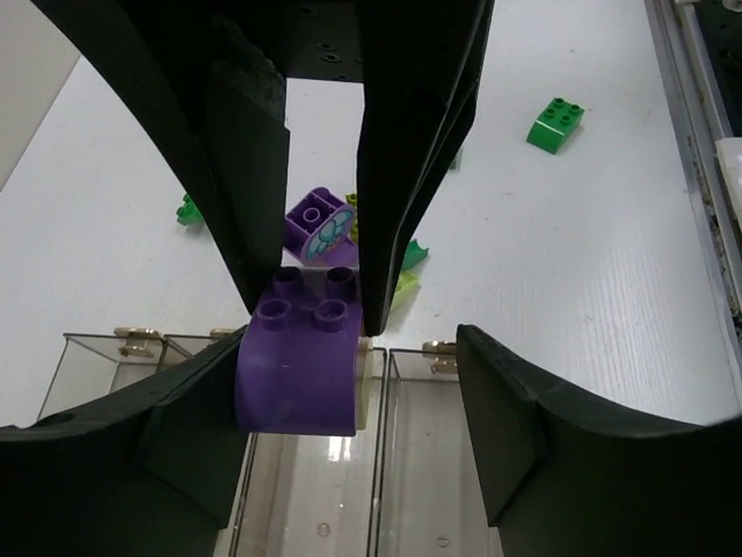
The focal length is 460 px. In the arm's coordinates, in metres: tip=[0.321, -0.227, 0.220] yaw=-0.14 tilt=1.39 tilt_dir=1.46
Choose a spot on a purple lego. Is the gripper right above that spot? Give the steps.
Purple lego: pixel (297, 385)
Going straight down, the gripper lands at: (356, 334)
Offset right in the image ≈ -0.009 m
Offset up in the image ≈ -0.025 m
Image right, in the arm's axes = (cos(yaw), sin(yaw)) = (cos(-0.14), sin(-0.14)) = (0.990, -0.140)
Image up, in the arm's axes = (-sin(yaw), cos(yaw)) = (0.140, 0.990)
Move = offset right · image right + offset up · image up = -0.009 · (0.990, -0.140) + (-0.025) · (0.140, 0.990) = (-0.012, -0.023) m
Goal = tip + move = (0.321, -0.227) + (-0.012, -0.023) = (0.309, -0.250) m
Distance to move = √((-0.012)² + (-0.023)²) = 0.026 m
Lined up (within 0.02 m)? 0.026 ≥ 0.02, so no
